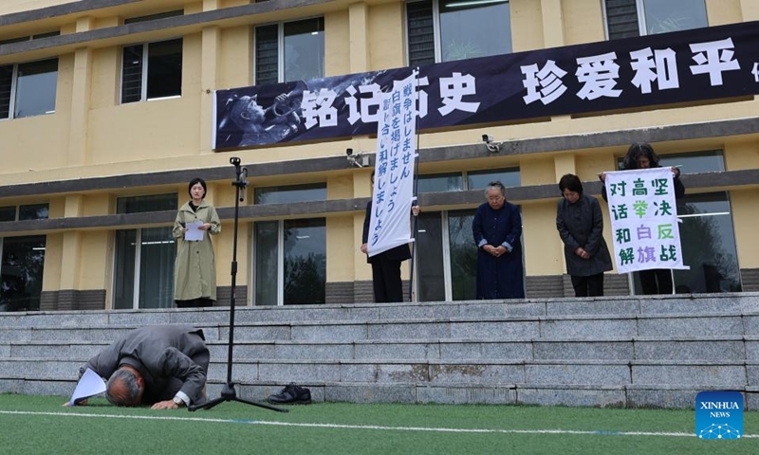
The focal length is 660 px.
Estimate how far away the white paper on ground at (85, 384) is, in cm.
511.3
